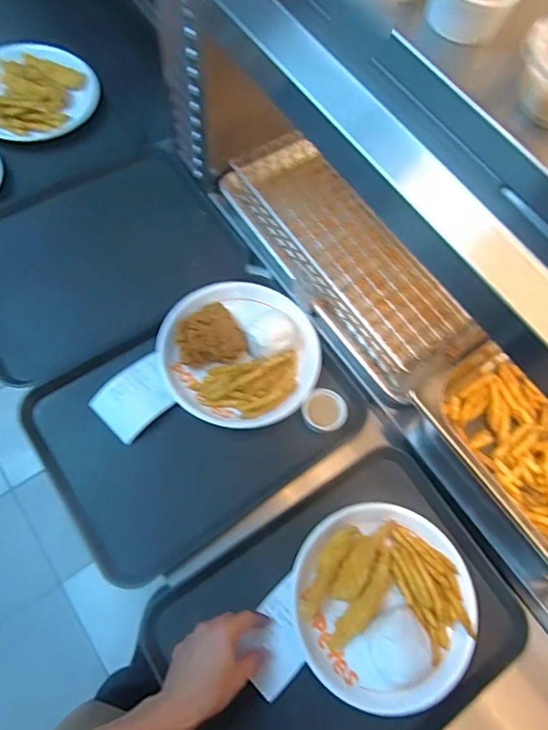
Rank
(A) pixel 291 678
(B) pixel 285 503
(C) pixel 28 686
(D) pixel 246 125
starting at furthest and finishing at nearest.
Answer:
1. (C) pixel 28 686
2. (D) pixel 246 125
3. (B) pixel 285 503
4. (A) pixel 291 678

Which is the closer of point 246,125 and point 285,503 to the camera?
point 285,503

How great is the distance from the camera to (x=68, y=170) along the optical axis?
0.85 meters

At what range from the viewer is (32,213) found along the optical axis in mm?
793

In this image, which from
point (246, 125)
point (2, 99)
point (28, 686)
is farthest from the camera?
point (28, 686)

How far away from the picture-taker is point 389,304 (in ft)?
2.45

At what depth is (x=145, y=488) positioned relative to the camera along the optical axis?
659mm

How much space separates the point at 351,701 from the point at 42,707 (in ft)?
3.23

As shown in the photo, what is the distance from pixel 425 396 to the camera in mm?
591

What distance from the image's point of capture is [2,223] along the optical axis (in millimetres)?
768

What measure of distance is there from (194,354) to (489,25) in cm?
47.6

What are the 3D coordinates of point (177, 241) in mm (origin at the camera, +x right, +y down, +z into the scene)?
(-160, -205, 834)

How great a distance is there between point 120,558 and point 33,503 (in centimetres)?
90.2

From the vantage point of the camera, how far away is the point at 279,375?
0.71 metres

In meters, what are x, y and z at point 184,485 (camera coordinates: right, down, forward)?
(-0.118, 0.159, 0.665)

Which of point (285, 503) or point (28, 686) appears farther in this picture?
point (28, 686)

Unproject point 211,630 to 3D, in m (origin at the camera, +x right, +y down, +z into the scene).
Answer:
(-0.066, 0.281, 0.533)

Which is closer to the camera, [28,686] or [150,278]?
[150,278]

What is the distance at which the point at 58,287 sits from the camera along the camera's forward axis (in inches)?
30.66

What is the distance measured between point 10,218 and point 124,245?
0.17 m

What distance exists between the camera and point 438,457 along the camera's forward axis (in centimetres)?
68.0

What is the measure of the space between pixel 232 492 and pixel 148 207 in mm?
487

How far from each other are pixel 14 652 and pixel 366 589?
3.522ft
